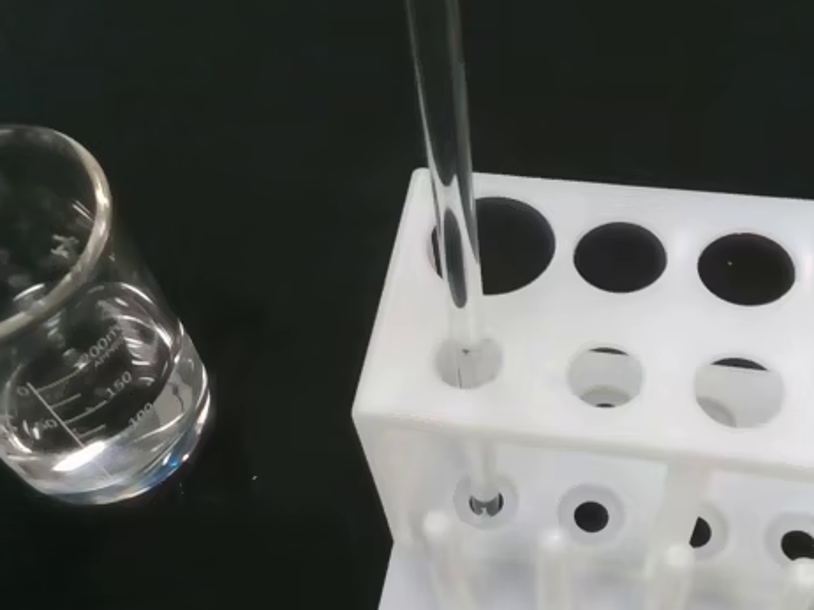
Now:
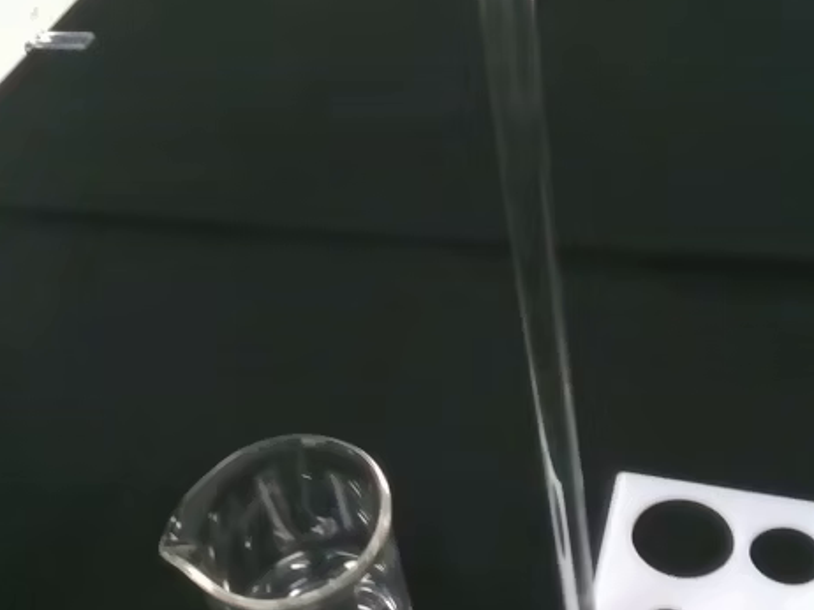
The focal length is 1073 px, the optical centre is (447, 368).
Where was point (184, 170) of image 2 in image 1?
out of view
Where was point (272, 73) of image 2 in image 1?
out of view
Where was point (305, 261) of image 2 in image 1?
out of view
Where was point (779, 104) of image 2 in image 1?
out of view
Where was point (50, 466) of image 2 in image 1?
out of view
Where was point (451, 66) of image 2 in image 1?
out of view
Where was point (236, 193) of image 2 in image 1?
out of view
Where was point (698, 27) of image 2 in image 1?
out of view
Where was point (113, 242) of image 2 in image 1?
out of view
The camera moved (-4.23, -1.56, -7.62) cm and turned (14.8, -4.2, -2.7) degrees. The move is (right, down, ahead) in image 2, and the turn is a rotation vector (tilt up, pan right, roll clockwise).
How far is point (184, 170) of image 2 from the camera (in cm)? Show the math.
Same point in image 1: out of view, so can't triangulate
Estimated depth ≈ 65.3 cm
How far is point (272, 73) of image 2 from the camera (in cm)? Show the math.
Same point in image 1: out of view, so can't triangulate
Estimated depth ≈ 72.2 cm
